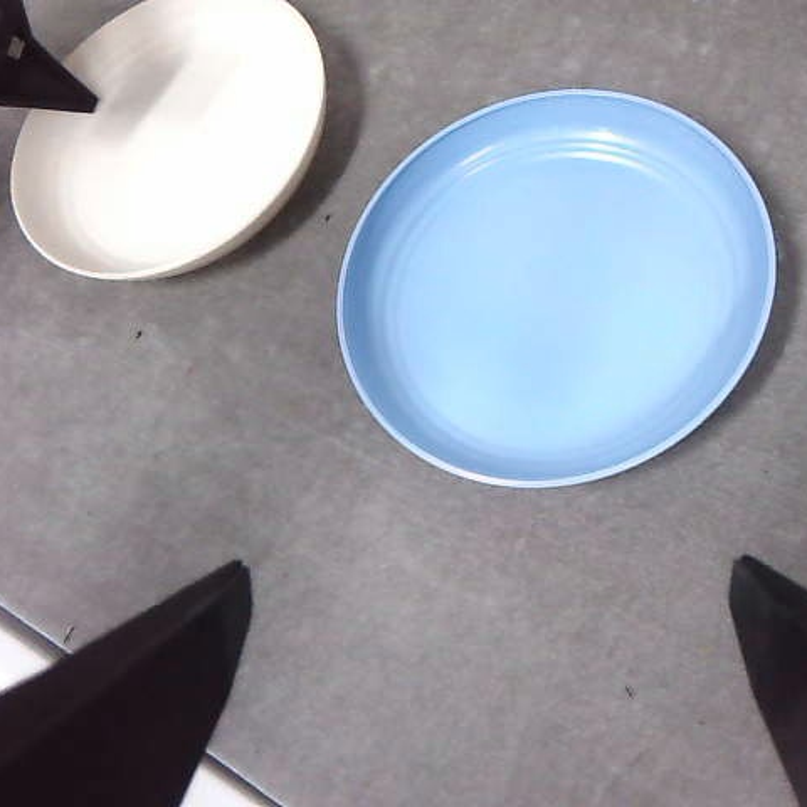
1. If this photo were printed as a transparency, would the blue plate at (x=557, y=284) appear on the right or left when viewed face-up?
right
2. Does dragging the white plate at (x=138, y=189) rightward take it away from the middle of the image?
no
